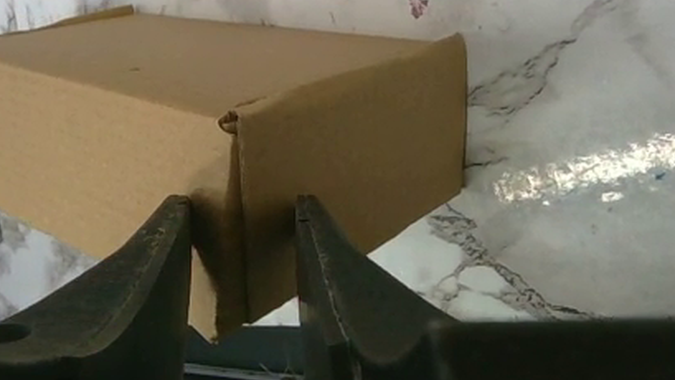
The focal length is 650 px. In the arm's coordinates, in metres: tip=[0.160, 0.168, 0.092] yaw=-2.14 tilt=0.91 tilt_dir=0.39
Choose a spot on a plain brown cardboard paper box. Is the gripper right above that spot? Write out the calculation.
Plain brown cardboard paper box: at (80, 119)
Where the gripper would land: (247, 213)
Offset right in the image ≈ -0.060 m
Offset up in the image ≈ 0.008 m
Image right, in the arm's axes = (cos(yaw), sin(yaw)) = (cos(-2.14), sin(-2.14)) = (-0.539, -0.842)
Image up, in the arm's axes = (-sin(yaw), cos(yaw)) = (0.842, -0.539)
Move = offset right × image right + offset up × image up = -0.060 × (-0.539, -0.842) + 0.008 × (0.842, -0.539) = (0.039, 0.046) m
New position = tip + move = (0.160, 0.168) + (0.039, 0.046) = (0.199, 0.214) m
Length of the move = √(0.039² + 0.046²) = 0.060 m
Lined up (within 0.02 m)? 0.060 ≥ 0.02, so no
